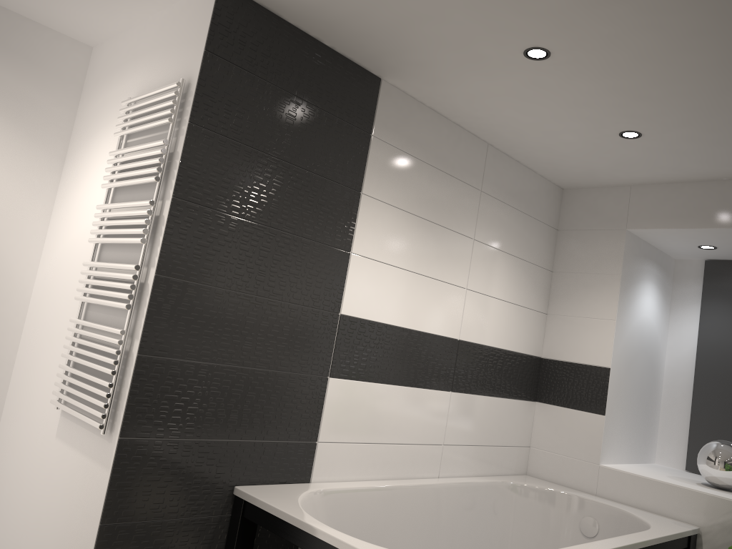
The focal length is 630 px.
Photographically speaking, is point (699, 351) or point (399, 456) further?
point (699, 351)

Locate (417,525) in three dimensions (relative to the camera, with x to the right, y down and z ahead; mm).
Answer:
(245, 1306, 3042)

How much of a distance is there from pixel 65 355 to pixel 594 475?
2895mm

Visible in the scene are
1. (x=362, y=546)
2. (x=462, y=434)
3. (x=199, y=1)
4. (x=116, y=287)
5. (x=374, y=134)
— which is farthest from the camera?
(x=462, y=434)

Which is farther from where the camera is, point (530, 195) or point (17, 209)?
point (530, 195)

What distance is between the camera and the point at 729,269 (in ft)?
13.6

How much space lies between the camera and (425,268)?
10.6 ft

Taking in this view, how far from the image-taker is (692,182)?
11.9ft

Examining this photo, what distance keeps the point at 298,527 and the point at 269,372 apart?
63cm

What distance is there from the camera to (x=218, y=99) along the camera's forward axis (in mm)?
2364

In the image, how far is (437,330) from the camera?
330cm

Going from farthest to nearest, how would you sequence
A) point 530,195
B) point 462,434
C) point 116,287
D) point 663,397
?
point 663,397
point 530,195
point 462,434
point 116,287

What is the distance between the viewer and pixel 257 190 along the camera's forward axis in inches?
98.2

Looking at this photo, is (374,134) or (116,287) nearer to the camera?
(116,287)

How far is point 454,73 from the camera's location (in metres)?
2.80

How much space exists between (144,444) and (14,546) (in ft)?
2.86

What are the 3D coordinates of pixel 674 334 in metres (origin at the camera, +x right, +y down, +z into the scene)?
(2.11, 0.55, 4.33)

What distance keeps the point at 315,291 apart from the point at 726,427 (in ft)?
9.59

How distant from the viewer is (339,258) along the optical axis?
281cm

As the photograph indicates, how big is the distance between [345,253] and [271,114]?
0.69m

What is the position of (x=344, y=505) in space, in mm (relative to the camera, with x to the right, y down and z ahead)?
(-91, 1080, 2722)

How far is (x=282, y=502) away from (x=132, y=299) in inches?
35.9

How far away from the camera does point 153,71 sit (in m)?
2.61
